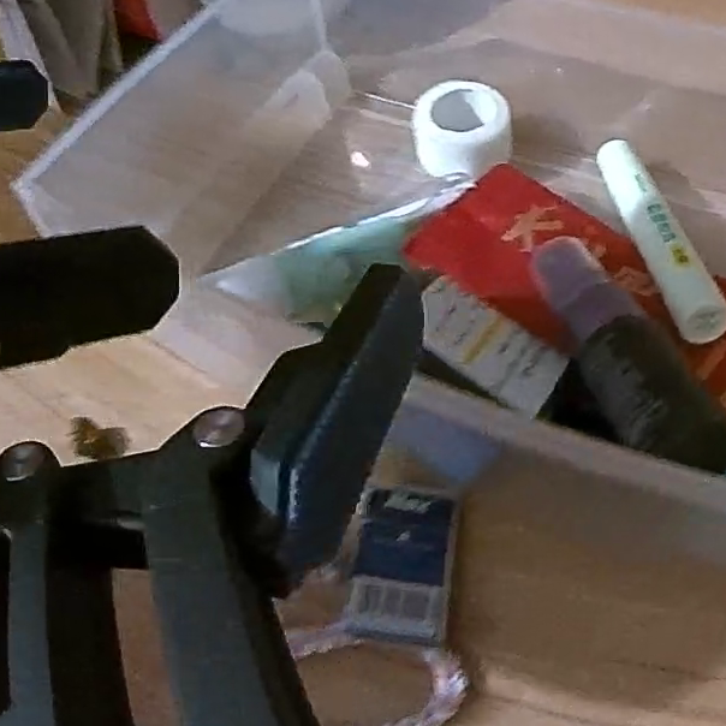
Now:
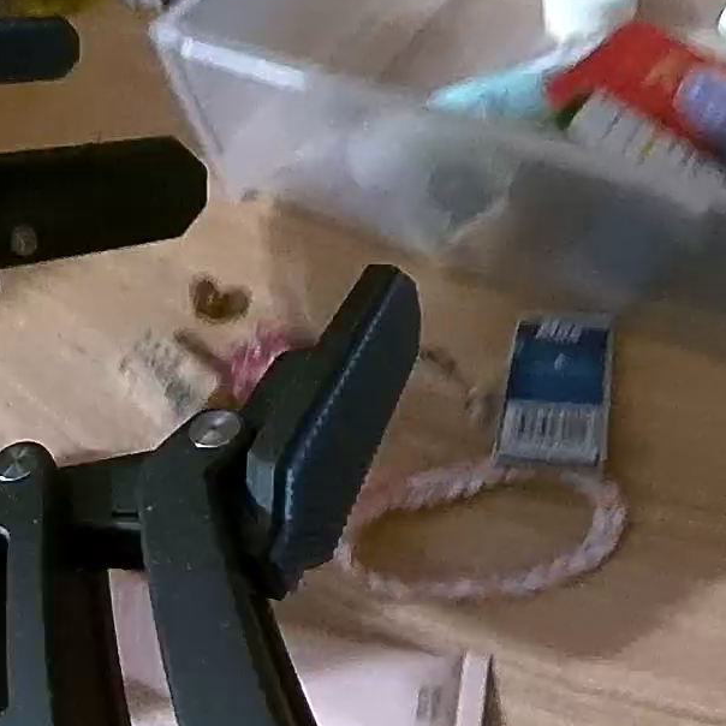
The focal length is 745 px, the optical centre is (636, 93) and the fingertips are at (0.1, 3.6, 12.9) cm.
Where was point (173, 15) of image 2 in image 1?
[39, 165]
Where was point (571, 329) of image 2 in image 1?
[421, 498]
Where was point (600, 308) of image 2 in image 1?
[449, 476]
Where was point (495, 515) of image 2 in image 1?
[345, 673]
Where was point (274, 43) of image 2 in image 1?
[155, 171]
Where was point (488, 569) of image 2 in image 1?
[340, 721]
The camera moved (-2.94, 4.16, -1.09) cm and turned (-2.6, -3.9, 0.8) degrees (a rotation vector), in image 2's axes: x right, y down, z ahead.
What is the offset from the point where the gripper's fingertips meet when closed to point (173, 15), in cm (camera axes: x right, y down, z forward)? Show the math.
In image 1: (39, 165)
Lens distortion: too large to triangulate
Depth by eye ≈ 19.5 cm
Right of the camera ≈ -14.1 cm
Down from the camera ≈ -2.4 cm
From the fingertips = (right, down, depth) - fingertips = (-14.1, -2.4, 19.5) - (0.1, 3.6, 12.9) = (-14.2, -6.0, 6.6) cm
Between the fingers? no
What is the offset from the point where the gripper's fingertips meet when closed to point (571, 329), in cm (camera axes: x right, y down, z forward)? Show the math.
In image 1: (421, 498)
Lens distortion: too large to triangulate
Depth by eye ≈ 20.3 cm
Right of the camera ≈ -1.8 cm
Down from the camera ≈ 6.7 cm
From the fingertips = (right, down, depth) - fingertips = (-1.8, 6.7, 20.3) - (0.1, 3.6, 12.9) = (-1.9, 3.1, 7.4) cm
Between the fingers? no
